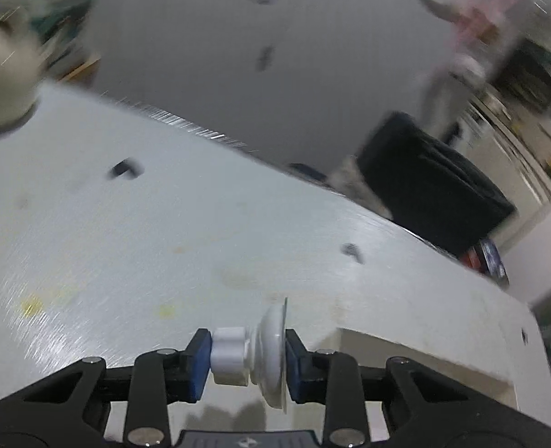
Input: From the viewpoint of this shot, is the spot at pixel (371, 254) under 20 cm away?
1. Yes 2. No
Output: 2
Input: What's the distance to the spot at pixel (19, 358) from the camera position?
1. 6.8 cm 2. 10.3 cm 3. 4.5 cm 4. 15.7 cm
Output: 4
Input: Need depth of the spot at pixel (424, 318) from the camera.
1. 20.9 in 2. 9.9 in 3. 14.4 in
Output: 3
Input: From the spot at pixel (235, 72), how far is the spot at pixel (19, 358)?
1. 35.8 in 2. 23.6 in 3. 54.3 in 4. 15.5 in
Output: 1
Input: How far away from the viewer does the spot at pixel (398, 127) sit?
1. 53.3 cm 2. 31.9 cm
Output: 1
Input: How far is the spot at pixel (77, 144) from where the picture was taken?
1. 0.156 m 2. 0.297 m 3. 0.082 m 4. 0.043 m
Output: 2
